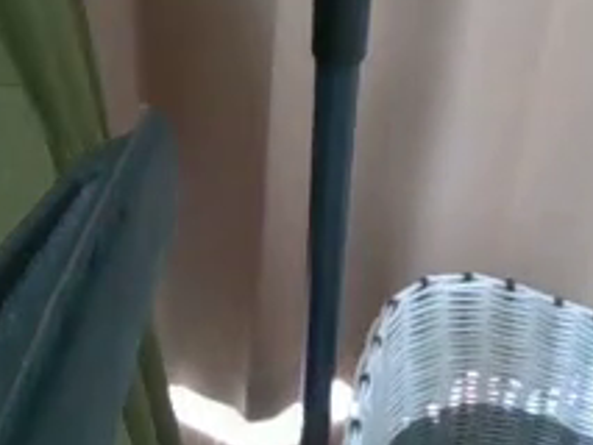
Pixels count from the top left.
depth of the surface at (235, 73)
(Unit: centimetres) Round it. 78 cm
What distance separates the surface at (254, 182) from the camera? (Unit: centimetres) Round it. 87 cm
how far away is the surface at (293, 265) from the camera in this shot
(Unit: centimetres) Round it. 95 cm
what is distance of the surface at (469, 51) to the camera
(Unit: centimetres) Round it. 80 cm
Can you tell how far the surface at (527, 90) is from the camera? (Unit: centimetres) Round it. 84 cm
